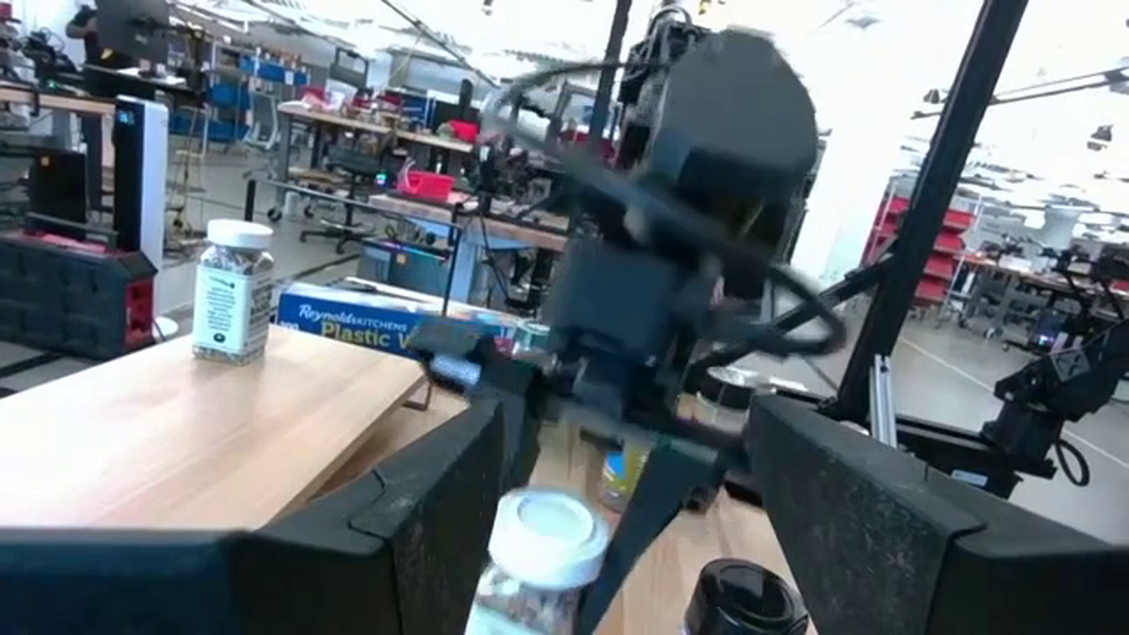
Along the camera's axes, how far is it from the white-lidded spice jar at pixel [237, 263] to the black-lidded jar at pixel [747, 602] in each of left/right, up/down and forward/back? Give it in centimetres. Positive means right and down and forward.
+32.9, +15.6, -22.0
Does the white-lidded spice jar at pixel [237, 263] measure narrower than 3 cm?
No.
